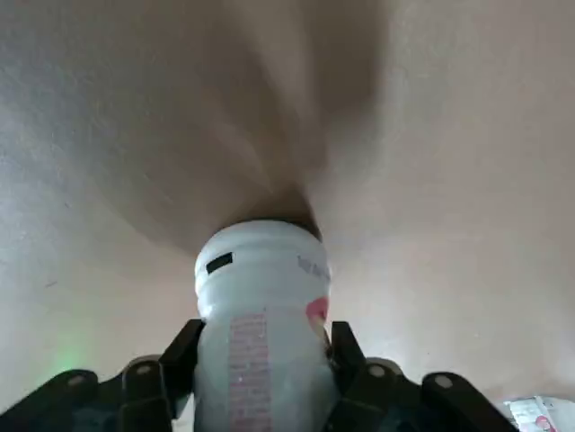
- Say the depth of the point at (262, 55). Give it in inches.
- It's about 3.6 in away.
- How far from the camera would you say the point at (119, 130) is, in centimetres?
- About 10.7 cm from the camera.
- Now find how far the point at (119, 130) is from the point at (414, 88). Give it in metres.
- Somewhere around 0.091 m.
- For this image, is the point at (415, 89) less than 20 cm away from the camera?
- Yes
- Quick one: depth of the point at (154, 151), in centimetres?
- Close to 11.5 cm.
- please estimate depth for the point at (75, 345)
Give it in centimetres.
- 25.2 cm.
